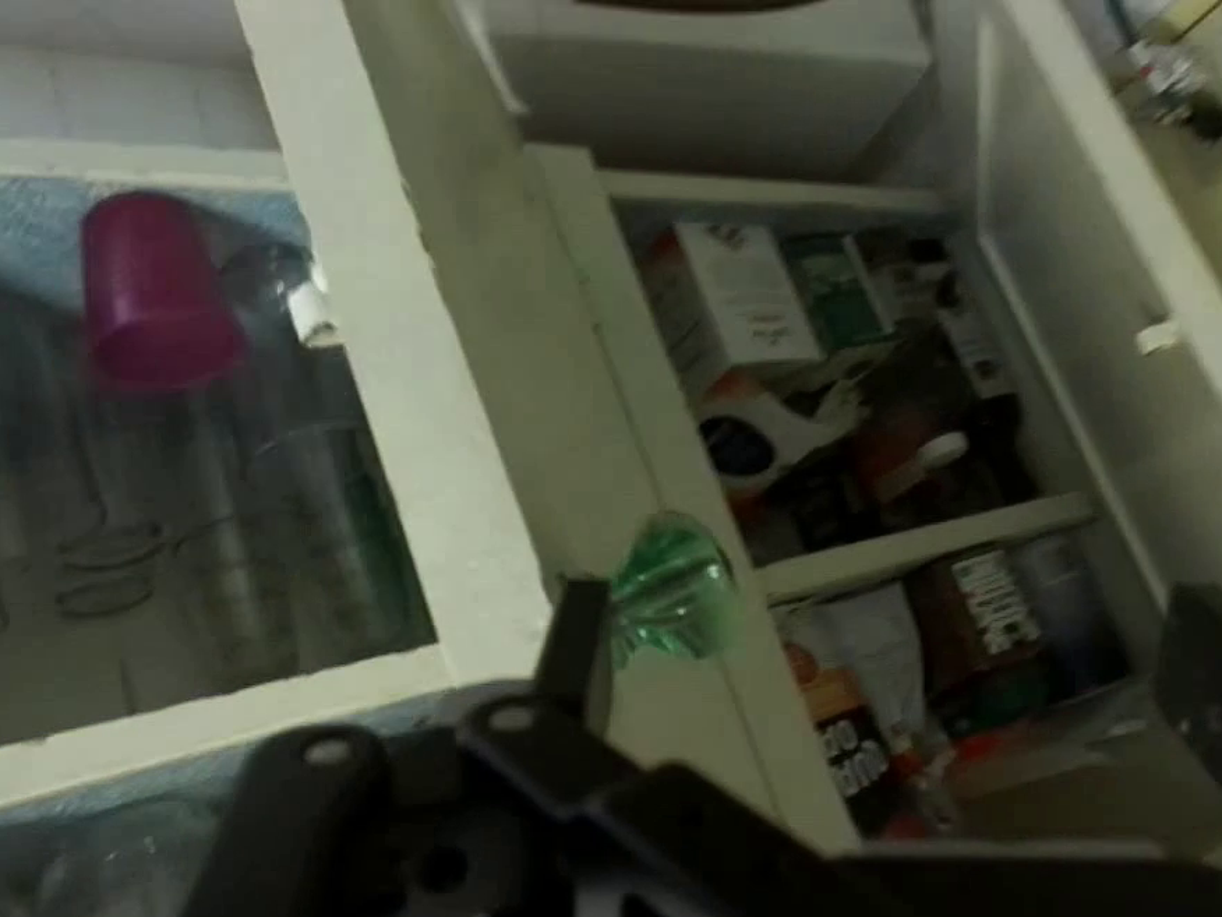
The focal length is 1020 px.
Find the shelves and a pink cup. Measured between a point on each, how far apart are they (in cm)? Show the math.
Shelves: pixel (924, 545), depth ≈ 76.4 cm
Pink cup: pixel (156, 296), depth ≈ 51.5 cm
Difference in the image plane ≈ 46.3 cm
Depth difference = 76.4 − 51.5 = 24.9 cm
Straight-line distance = √(difference in the image plane² + depth difference²) = √(46.3² + 24.9²) = 52.6 cm
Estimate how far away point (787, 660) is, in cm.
65.9
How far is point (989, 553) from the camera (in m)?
0.806
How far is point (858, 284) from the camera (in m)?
0.894
